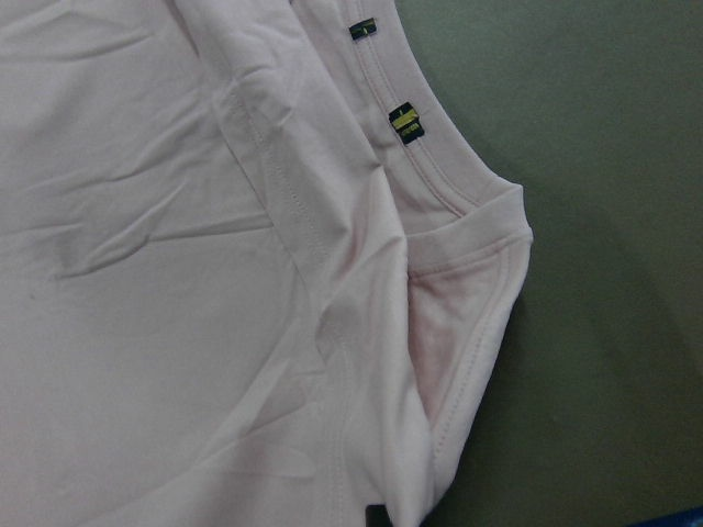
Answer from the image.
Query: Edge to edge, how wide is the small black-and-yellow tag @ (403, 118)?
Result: 12mm
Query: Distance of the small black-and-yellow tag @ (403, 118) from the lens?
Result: 239mm
